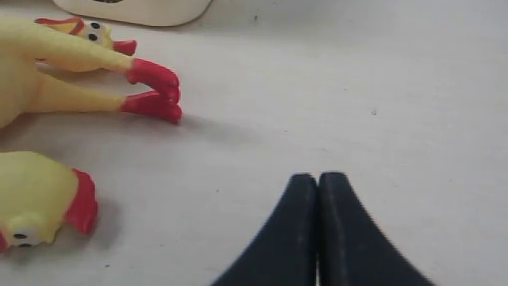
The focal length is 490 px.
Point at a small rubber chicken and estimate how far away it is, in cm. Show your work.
Pixel: (45, 195)
Opposite edges: (48, 158), (48, 243)
Apparent span = 243 - 158 = 85 px
Physical span ≈ 4.9 cm
Distance from the camera = focal length * physical span / apparent span = 490 * 4.9 / 85 = 28.2 cm
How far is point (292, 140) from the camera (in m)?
0.381
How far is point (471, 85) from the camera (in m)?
0.468
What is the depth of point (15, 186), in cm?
27.1
